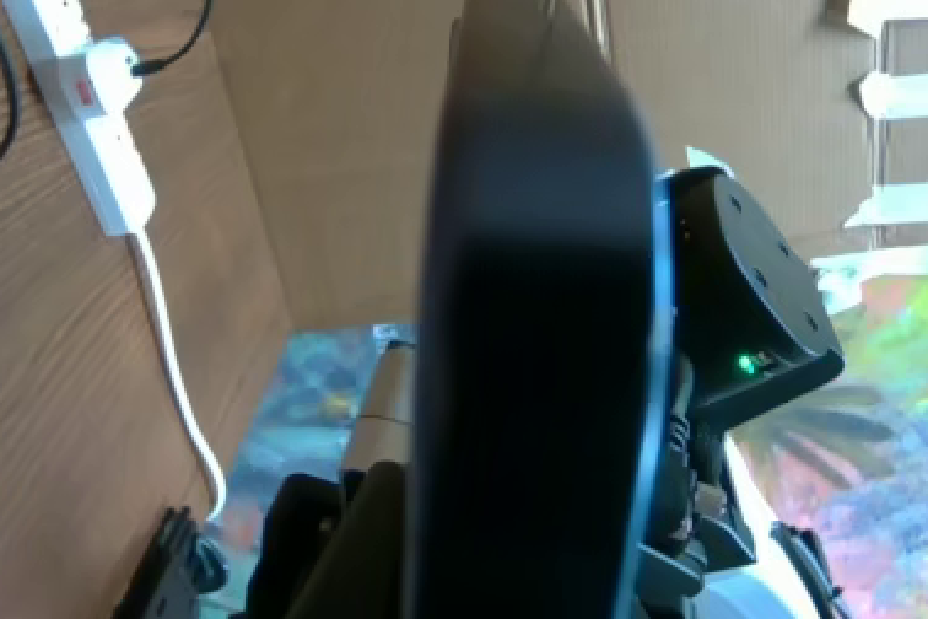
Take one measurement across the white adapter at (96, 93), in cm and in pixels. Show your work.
Physical span ≈ 6.5 cm
Edge pixels: (53, 113), (136, 76)
Apparent span = √((136 - 53)² + (113 - 76)²) = 91 px
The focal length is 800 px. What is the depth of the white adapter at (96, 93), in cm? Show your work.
Depth = focal length · physical span / apparent span = 800 · 6.5 / 91 = 57.1 cm
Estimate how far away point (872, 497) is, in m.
1.152
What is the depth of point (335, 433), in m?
1.150
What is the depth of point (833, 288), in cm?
101.8
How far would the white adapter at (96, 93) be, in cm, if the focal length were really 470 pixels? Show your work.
Depth = focal length · physical span / apparent span = 470 · 6.5 / 91 = 33.6 cm
